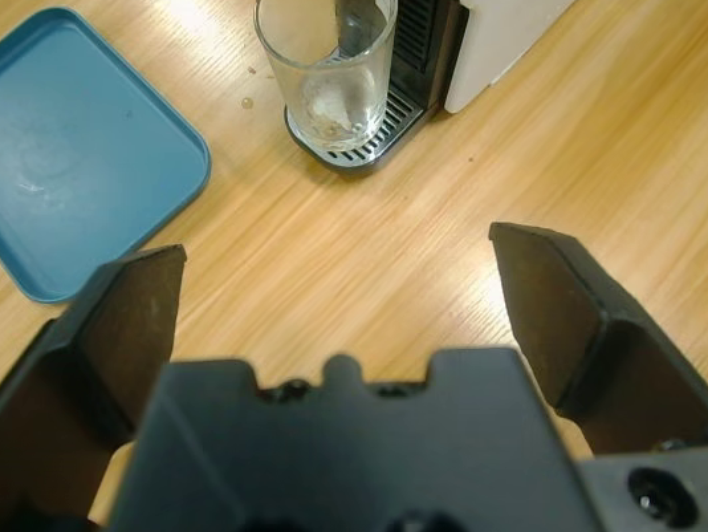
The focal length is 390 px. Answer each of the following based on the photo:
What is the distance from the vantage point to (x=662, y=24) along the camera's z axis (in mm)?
316

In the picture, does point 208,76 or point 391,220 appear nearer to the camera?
point 391,220

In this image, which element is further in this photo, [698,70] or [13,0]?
[13,0]

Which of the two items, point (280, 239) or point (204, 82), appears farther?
point (204, 82)

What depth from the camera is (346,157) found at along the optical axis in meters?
0.272

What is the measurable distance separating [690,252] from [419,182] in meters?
0.187

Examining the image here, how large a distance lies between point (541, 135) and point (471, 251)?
0.341ft

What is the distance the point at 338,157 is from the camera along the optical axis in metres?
0.272

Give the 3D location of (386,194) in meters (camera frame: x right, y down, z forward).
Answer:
(0.024, -0.053, 0.291)

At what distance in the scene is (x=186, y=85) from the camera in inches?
12.60

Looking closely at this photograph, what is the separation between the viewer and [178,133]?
307 millimetres

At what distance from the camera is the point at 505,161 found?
0.962 ft

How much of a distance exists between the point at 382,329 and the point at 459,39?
7.13 inches

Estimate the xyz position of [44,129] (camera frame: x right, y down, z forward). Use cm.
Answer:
(-25.3, -11.2, 31.2)

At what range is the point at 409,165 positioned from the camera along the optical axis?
0.970ft

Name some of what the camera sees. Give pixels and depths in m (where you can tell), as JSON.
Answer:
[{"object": "blue tray", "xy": [53, 150], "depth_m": 0.307}, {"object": "clear glass", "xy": [329, 49]}]

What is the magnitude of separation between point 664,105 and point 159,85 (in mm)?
392

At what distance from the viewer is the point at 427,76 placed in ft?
0.813
